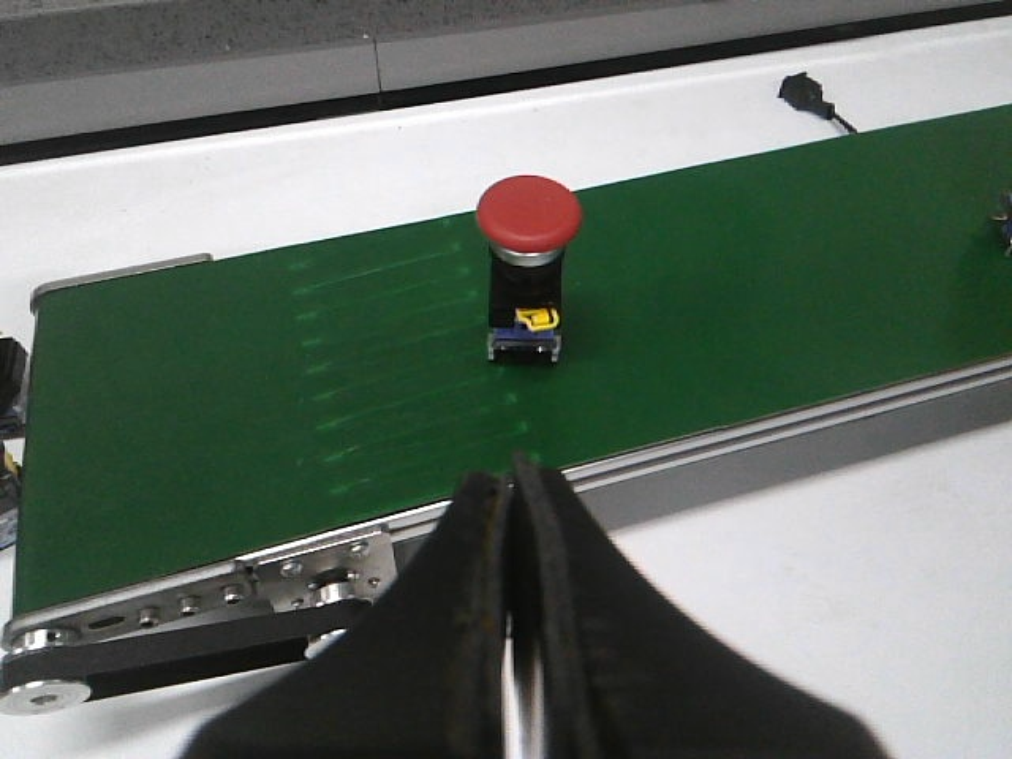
Coming at the red button at pixel (528, 214) from the side opposite the green conveyor belt at pixel (230, 407): is that the right or left in the camera image? Right.
Viewed upside down, would the green conveyor belt at pixel (230, 407) look higher in the photo than the red button at pixel (528, 214)? Yes.
Scanning the image column by column from left to right, which do you reach first, the green conveyor belt at pixel (230, 407) or the red button at pixel (528, 214)? The green conveyor belt.
Tearing strips off a print of this image starting at its top, which of the green conveyor belt at pixel (230, 407) or the red button at pixel (528, 214) is torn away first? The red button.
